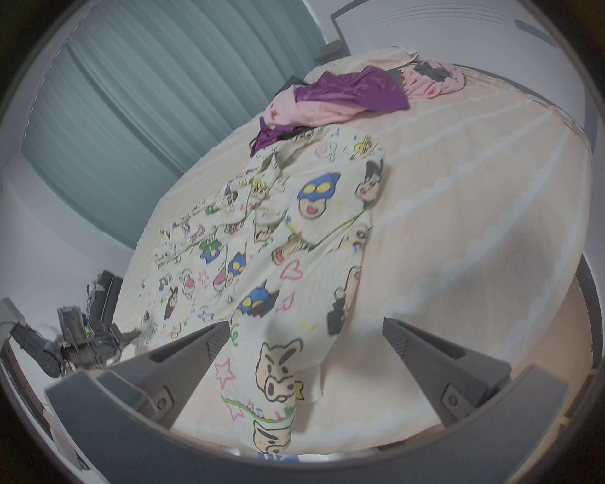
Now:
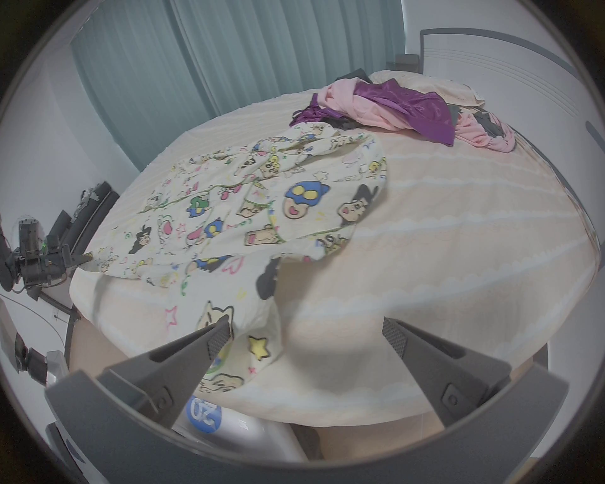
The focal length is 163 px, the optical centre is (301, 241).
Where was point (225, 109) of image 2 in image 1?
[188, 164]
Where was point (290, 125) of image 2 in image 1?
[251, 156]
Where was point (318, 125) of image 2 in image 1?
[277, 146]
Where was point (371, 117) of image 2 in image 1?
[321, 116]
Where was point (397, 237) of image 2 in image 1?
[400, 224]
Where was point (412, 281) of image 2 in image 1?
[435, 263]
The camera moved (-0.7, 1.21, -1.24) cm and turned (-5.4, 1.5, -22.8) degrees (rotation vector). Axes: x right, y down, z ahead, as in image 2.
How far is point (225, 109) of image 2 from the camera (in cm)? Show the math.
Match in image 1: (188, 164)
Lens distortion: too large to triangulate
Estimated depth ≈ 117.9 cm
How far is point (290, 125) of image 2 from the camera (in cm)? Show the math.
Match in image 1: (251, 156)
Lens distortion: too large to triangulate
Estimated depth ≈ 38.7 cm
